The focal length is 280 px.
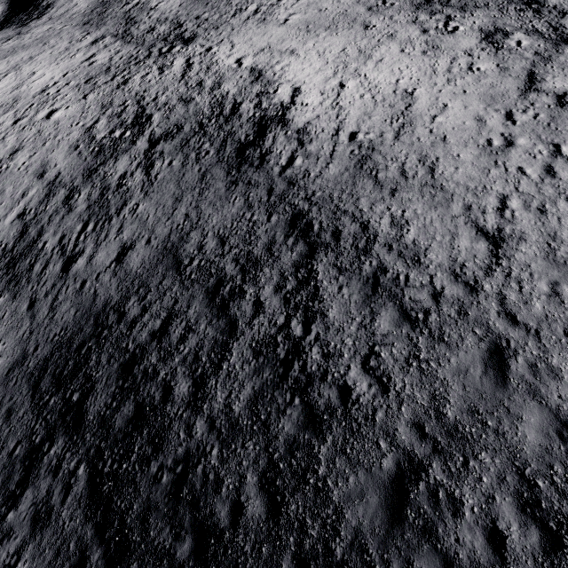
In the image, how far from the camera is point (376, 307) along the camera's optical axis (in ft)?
30.0

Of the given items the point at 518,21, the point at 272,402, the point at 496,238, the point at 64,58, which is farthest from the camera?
the point at 64,58

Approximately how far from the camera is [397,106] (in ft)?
48.9

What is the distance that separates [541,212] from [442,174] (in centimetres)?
361

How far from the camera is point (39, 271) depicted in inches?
552

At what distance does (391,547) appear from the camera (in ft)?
20.6

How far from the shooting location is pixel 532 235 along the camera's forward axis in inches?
366

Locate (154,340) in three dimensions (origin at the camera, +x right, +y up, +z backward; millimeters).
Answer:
(-4817, -2102, -10594)

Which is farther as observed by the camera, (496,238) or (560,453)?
(496,238)

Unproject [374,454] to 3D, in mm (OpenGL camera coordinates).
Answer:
(2297, -4314, -7172)

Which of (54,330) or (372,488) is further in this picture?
(54,330)

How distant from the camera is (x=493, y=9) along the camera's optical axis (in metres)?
19.7

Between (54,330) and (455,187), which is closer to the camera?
(455,187)

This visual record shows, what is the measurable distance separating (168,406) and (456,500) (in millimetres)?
8243

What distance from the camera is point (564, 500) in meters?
5.95

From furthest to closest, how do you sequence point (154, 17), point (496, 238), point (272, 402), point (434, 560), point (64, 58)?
1. point (154, 17)
2. point (64, 58)
3. point (496, 238)
4. point (272, 402)
5. point (434, 560)

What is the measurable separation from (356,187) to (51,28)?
5592cm

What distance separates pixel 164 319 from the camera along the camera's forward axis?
1093 centimetres

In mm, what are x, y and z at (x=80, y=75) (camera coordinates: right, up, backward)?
(-18658, 19065, -26016)

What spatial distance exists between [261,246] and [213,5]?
117 feet

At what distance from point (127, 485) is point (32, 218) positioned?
51.3ft

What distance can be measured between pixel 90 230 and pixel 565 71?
83.2 ft

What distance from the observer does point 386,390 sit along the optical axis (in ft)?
25.8
